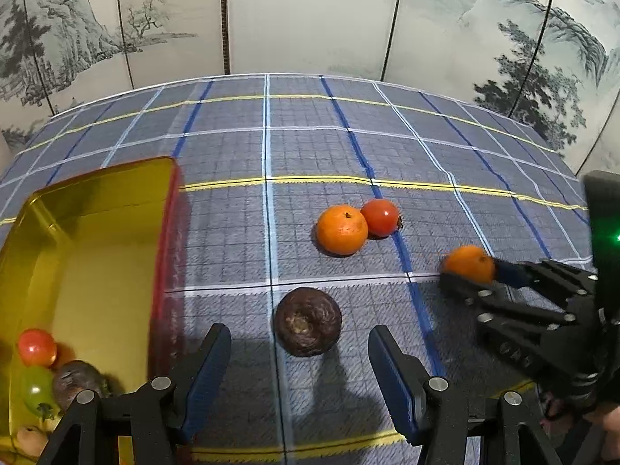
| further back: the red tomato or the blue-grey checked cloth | the blue-grey checked cloth |
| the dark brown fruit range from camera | 147 millimetres |
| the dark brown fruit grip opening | 40 millimetres |
